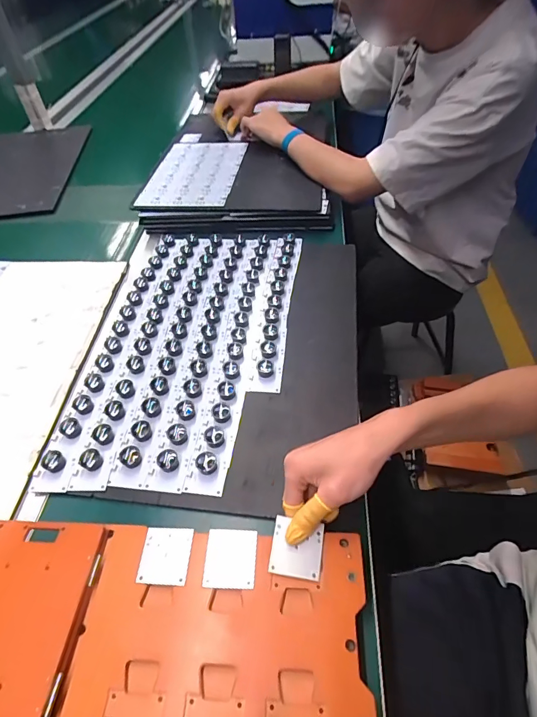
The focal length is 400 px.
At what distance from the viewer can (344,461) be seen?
355 mm

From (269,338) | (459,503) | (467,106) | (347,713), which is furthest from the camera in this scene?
(459,503)

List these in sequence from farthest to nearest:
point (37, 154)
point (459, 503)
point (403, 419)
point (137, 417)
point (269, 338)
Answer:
1. point (37, 154)
2. point (459, 503)
3. point (269, 338)
4. point (137, 417)
5. point (403, 419)

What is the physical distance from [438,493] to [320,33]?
5.021 ft

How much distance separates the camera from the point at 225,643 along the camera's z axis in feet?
1.057

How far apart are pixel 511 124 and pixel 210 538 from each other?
78.1 centimetres

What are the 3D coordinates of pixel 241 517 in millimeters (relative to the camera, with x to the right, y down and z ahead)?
(-28, 167, 421)

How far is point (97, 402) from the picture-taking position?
51.3 cm

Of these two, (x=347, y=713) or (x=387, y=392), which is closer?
(x=347, y=713)

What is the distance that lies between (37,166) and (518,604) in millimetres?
1389

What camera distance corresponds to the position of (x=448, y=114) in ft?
2.107

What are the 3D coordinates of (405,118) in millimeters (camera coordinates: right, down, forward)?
(299, -525, 879)

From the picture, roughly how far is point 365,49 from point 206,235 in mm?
611

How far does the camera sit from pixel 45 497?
0.439 metres

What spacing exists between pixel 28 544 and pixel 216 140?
87.7 centimetres

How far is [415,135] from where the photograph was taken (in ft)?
2.199

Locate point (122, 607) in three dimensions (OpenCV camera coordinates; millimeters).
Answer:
(-125, 212, 342)

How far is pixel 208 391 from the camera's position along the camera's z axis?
1.700 ft

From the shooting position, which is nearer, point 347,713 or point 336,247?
point 347,713

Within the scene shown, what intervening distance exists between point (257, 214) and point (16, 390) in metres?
0.488

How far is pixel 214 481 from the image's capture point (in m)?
0.442

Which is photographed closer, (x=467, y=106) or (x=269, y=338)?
(x=269, y=338)

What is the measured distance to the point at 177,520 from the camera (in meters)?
0.421
